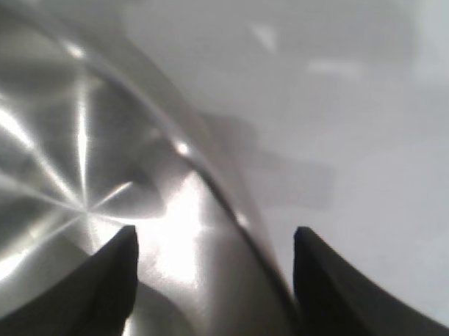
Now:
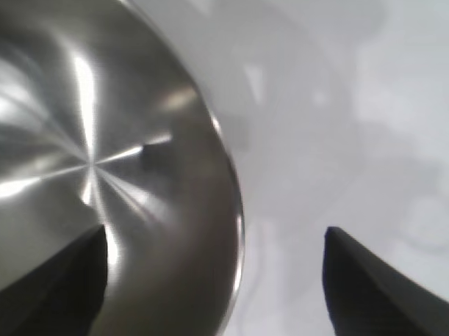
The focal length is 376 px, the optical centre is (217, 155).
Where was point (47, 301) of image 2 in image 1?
on the gripper
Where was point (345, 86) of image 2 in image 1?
[200, 79]
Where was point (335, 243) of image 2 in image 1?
on the gripper
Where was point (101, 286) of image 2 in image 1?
on the gripper
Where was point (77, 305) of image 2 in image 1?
on the gripper
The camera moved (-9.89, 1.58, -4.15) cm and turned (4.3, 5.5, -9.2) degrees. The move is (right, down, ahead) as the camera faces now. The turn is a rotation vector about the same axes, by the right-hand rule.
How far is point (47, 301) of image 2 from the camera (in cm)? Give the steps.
Same point in image 1: it moves with the camera, so can't triangulate
Depth ≈ 7.9 cm
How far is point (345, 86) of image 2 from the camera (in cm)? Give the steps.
Same point in image 1: (200, 79)
Lens distortion: small
With the camera's turn undone = (200, 79) rotated by (-4.3, -5.5, 9.2) degrees = (174, 103)
Disparity in x = 174 - 345 = -171 px
Pixels from centre = 174 - 217 = -43 px
Depth = (focal length * move right - pixels from centre * move ahead) / disparity = (376 * (-9.89) - (-43) * (-4.15)) / (-171) = (-3718.64 - 178.45) / (-171) = -3897.09 / (-171) = 22.8 cm
